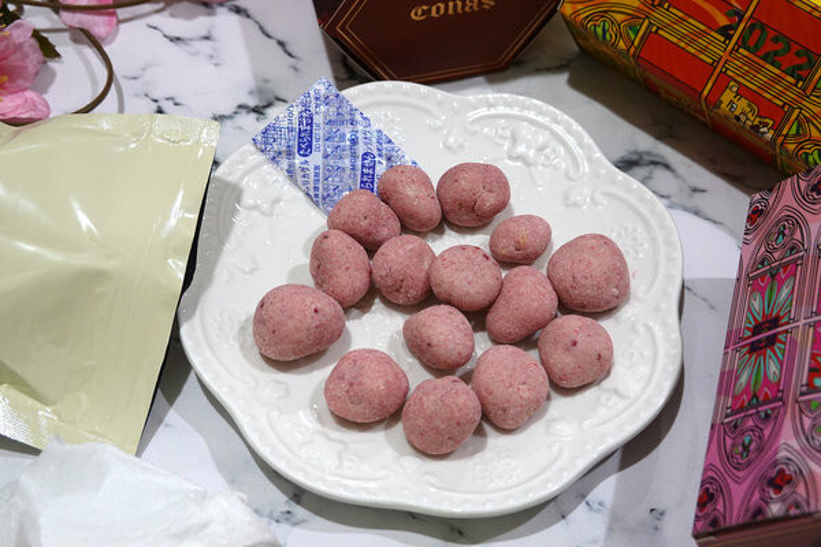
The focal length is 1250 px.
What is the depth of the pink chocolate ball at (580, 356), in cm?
44.8
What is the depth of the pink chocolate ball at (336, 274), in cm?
46.3
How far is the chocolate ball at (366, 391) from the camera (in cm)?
43.6
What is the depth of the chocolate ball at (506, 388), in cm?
43.9
